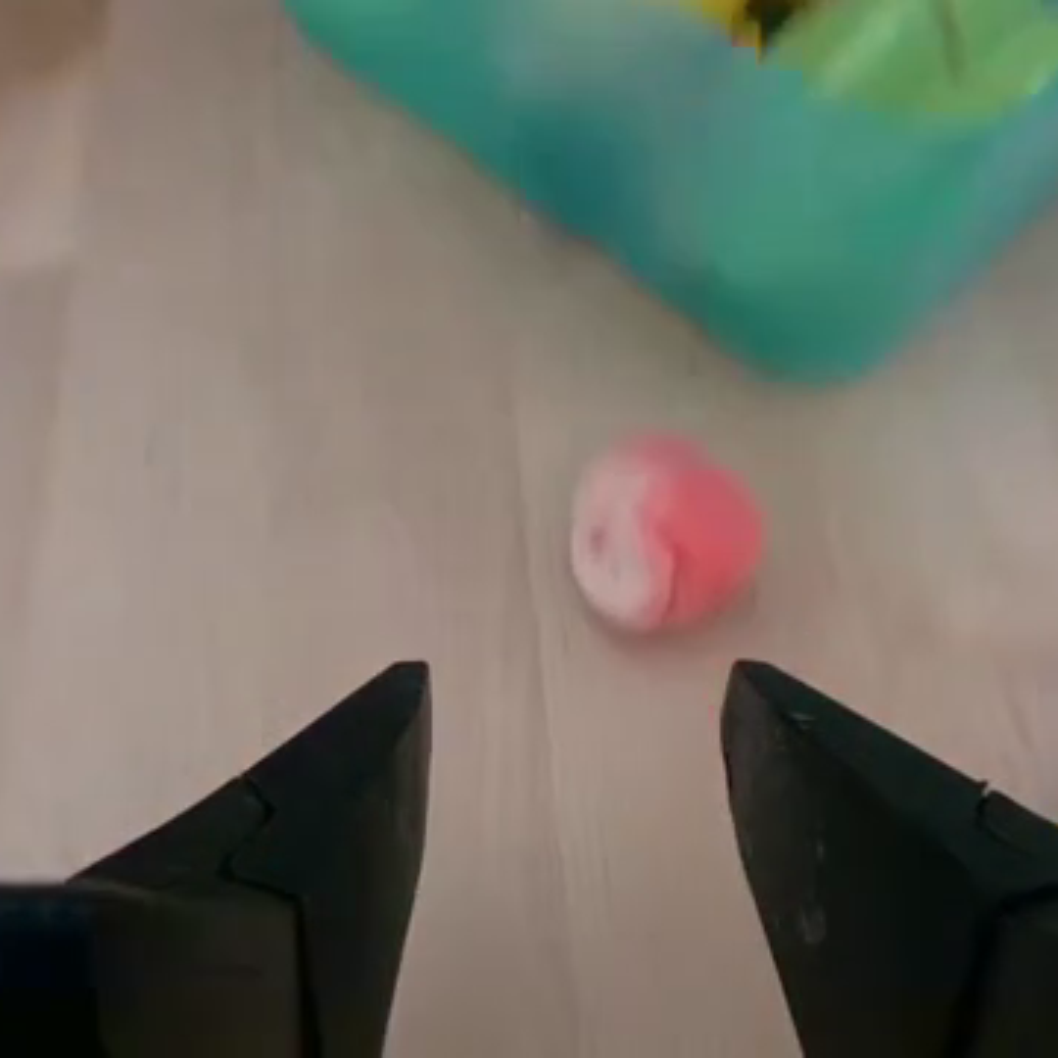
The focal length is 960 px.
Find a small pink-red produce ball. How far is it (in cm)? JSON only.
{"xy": [665, 515], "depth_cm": 14.2}
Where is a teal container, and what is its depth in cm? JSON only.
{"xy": [803, 204], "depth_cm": 13.2}
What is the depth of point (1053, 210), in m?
0.19
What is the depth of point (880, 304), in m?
0.15
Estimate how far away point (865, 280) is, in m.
0.14
